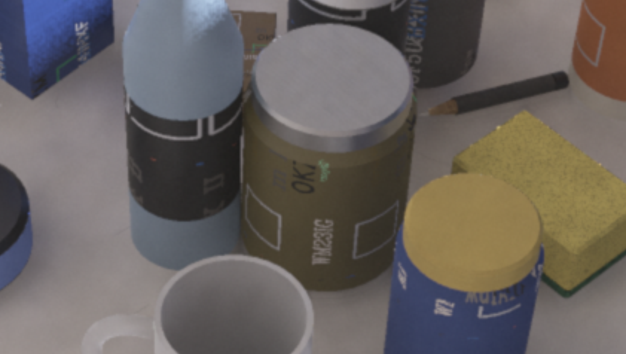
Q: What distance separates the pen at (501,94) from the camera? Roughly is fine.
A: roughly 109 cm
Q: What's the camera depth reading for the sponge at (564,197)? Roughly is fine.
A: roughly 99 cm
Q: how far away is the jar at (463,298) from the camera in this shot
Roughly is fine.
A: roughly 86 cm
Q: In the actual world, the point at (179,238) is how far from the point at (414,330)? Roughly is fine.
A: roughly 15 cm
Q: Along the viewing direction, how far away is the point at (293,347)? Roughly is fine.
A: roughly 91 cm
